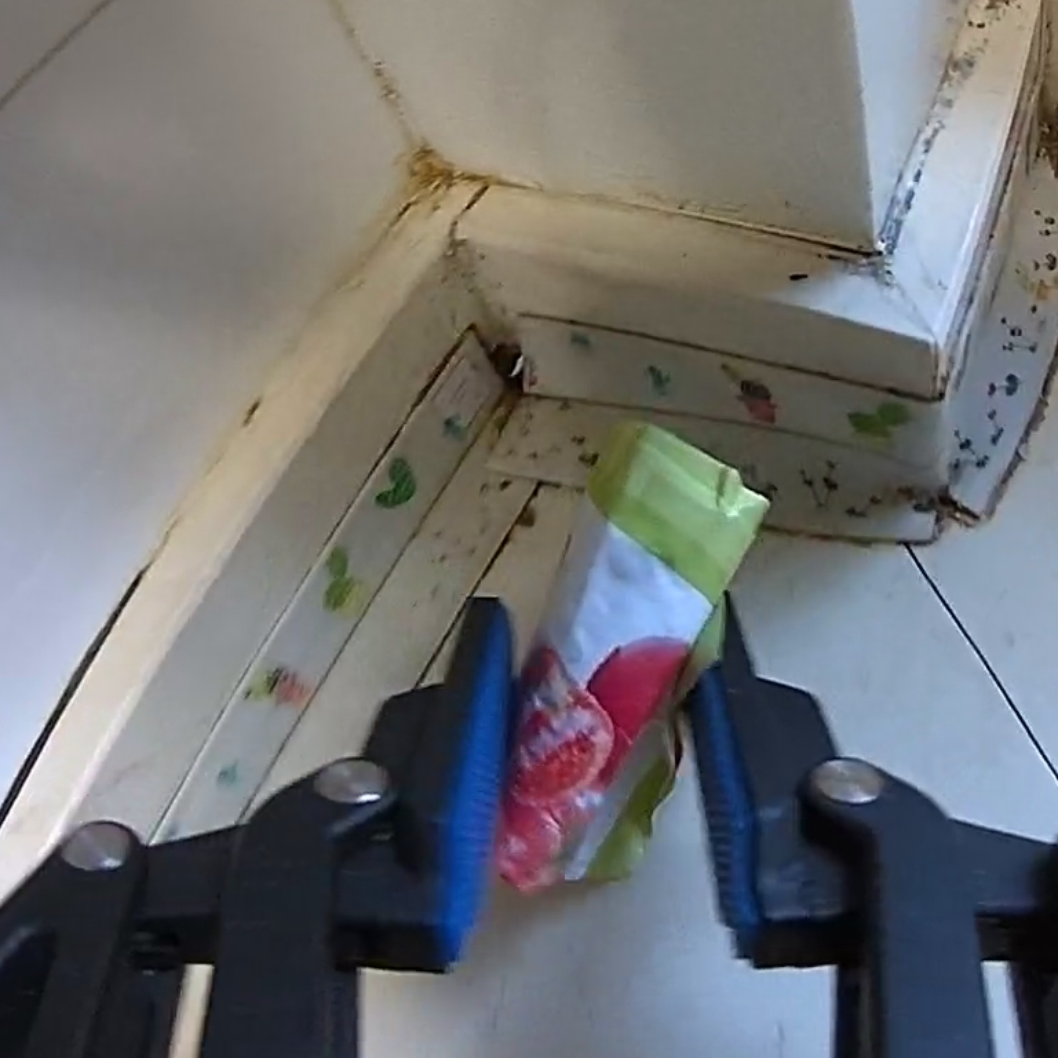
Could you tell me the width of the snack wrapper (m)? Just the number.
0.02
